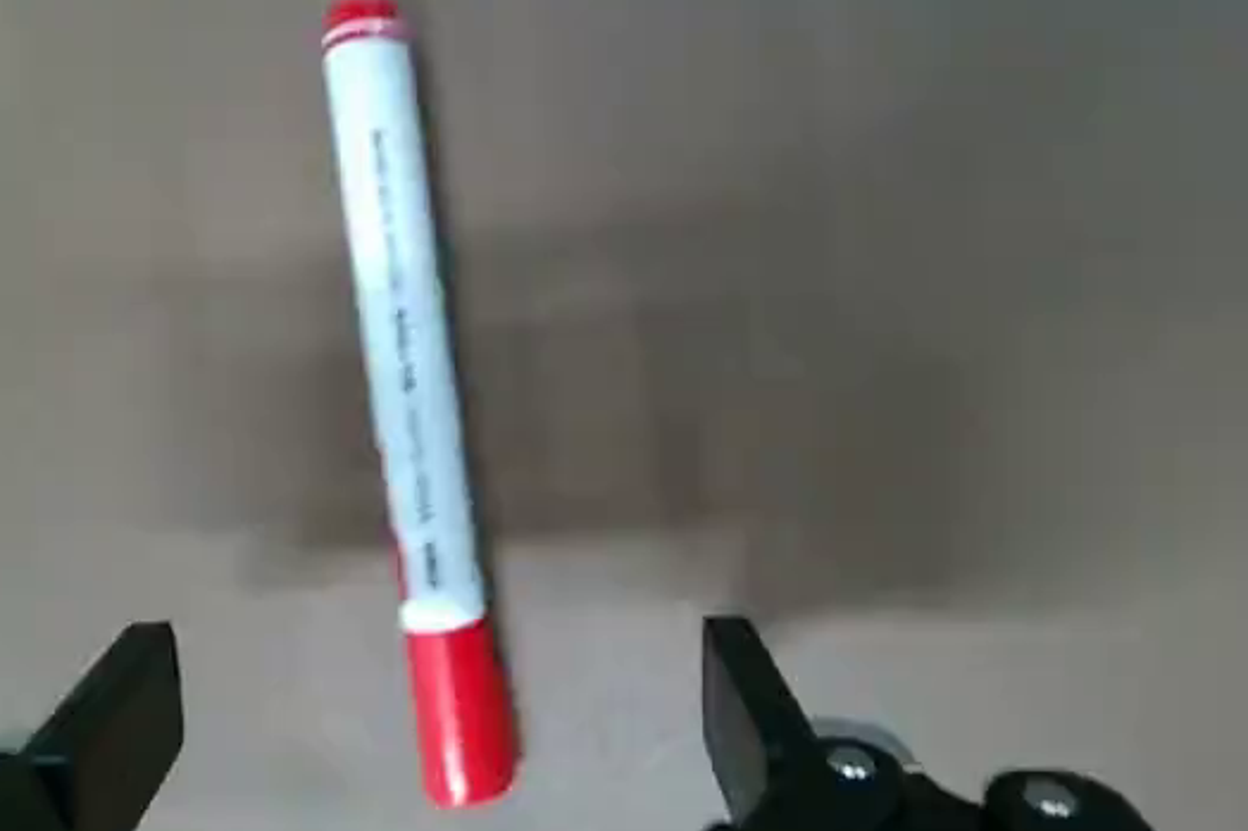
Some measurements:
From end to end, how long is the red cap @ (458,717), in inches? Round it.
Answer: Roughly 1 in.
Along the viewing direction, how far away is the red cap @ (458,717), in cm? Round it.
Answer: Roughly 16 cm.
